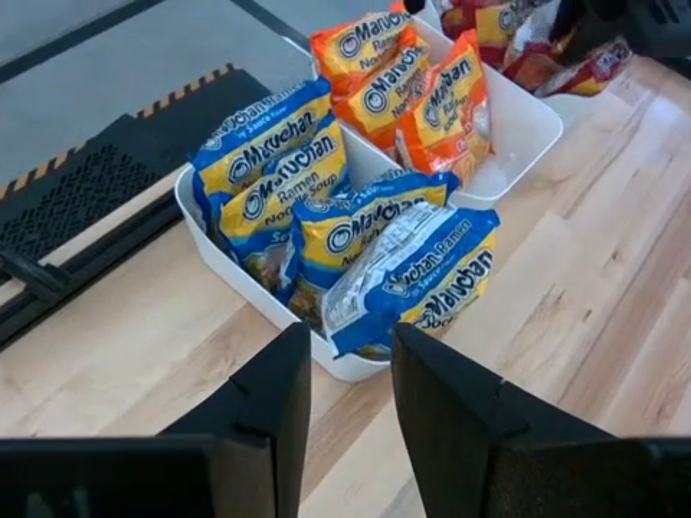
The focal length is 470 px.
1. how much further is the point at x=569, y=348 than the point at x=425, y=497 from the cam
0.32 meters
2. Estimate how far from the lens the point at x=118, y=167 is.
0.73 meters
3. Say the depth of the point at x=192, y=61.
1.67 meters
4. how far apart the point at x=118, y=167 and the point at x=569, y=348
0.68 meters
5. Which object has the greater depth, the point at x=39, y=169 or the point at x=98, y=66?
the point at x=98, y=66
